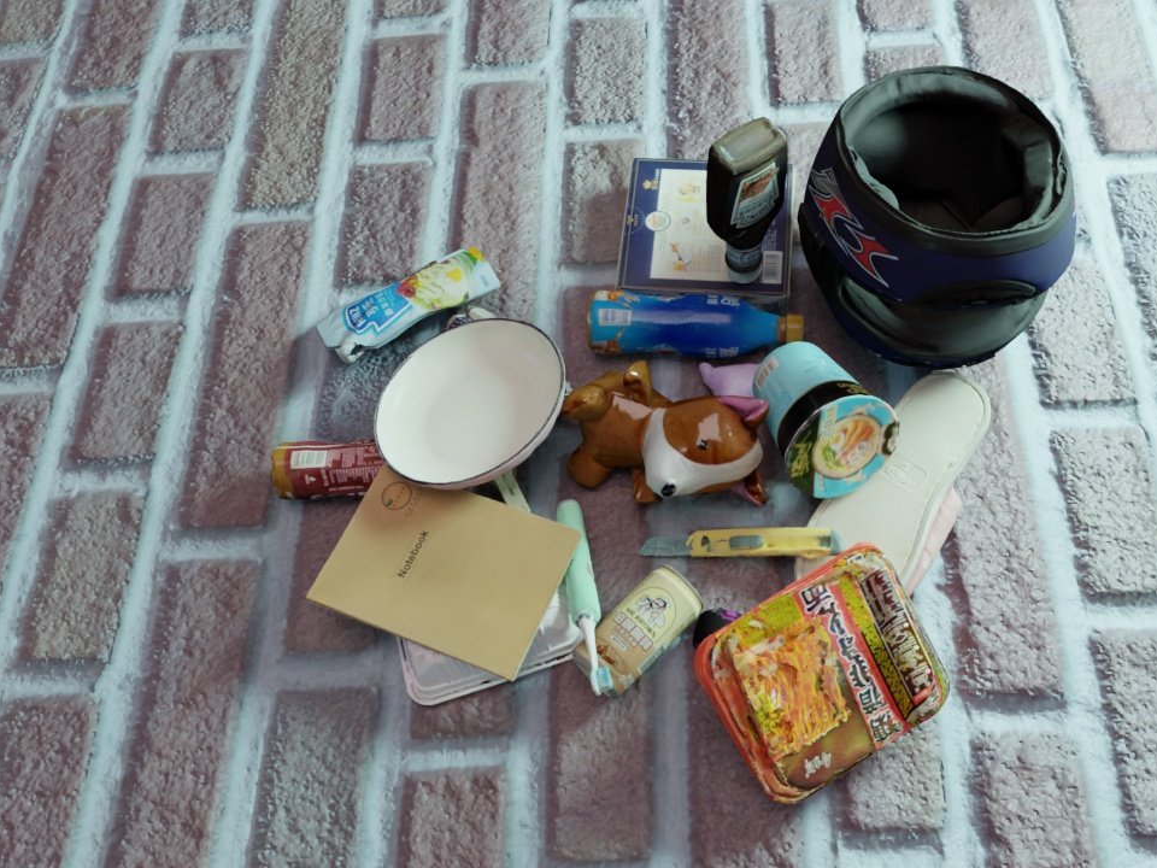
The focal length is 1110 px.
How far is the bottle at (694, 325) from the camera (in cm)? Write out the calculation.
Endpoints: (586, 322), (803, 330)
Physical size ~ 22.2 cm
Size in pixels = sqrt((803 - 586)**2 + (330 - 322)**2) = 217 px
Distance = focal length * physical size / size in pixels = 1110 * 22.2 / 217 = 113.6 cm
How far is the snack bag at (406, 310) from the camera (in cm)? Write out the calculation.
Endpoints: (326, 345), (489, 262)
Physical size ~ 19.4 cm
Size in pixels = sqrt((489 - 326)**2 + (345 - 262)**2) = 183 px
Distance = focal length * physical size / size in pixels = 1110 * 19.4 / 183 = 117.7 cm
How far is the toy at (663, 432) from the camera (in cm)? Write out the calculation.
Endpoints: (560, 415), (766, 415)
Physical size ~ 19.2 cm
Size in pixels = 766 - 560 = 206 px
Distance = focal length * physical size / size in pixels = 1110 * 19.2 / 206 = 103.5 cm
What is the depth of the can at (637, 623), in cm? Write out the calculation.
Endpoints: (591, 687), (694, 588)
Physical size ~ 12.7 cm
Size in pixels = sqrt((694 - 591)**2 + (687 - 588)**2) = 143 px
Distance = focal length * physical size / size in pixels = 1110 * 12.7 / 143 = 98.6 cm
